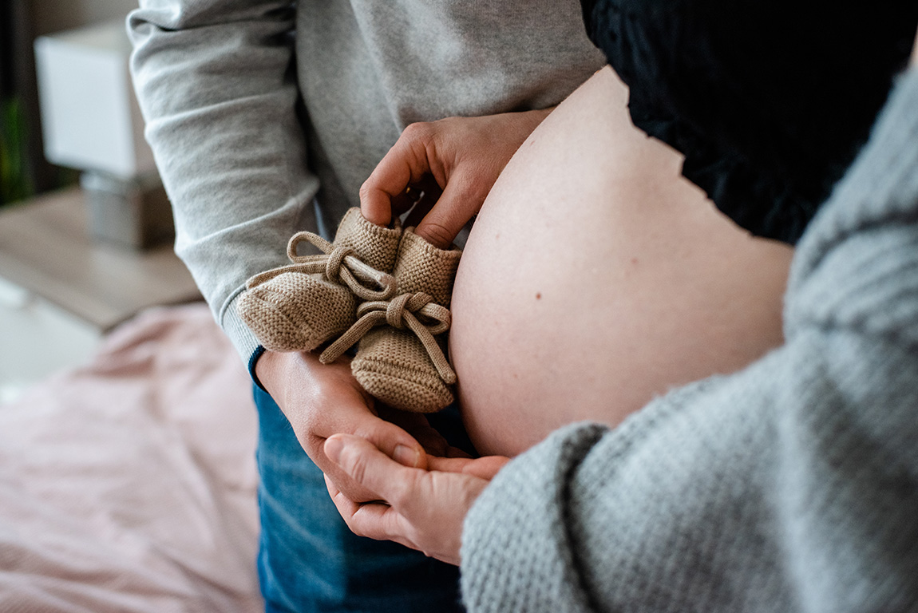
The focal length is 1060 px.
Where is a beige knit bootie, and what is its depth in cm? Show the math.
Pixel: (407, 332)
Endpoints: (392, 405), (425, 240)
Apparent size = √((425 − 392)² + (405 − 240)²) = 168 px
True size ≈ 9.5 cm
Depth = focal length × true size / apparent size = 1060 × 9.5 / 168 = 59.9 cm
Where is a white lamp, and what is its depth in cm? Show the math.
Pixel: (101, 132)
Endpoints: (66, 31), (140, 246)
Apparent size = √((140 − 66)² + (246 − 31)²) = 227 px
True size ≈ 33.0 cm
Depth = focal length × true size / apparent size = 1060 × 33.0 / 227 = 154.1 cm
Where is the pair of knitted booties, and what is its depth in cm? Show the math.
Pixel: (365, 308)
Endpoints: (260, 274), (444, 343)
Apparent size = √((444 − 260)² + (343 − 274)²) = 197 px
True size ≈ 11.0 cm
Depth = focal length × true size / apparent size = 1060 × 11.0 / 197 = 59.2 cm
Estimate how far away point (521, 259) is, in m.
0.552
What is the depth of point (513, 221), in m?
0.564
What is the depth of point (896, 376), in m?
0.409
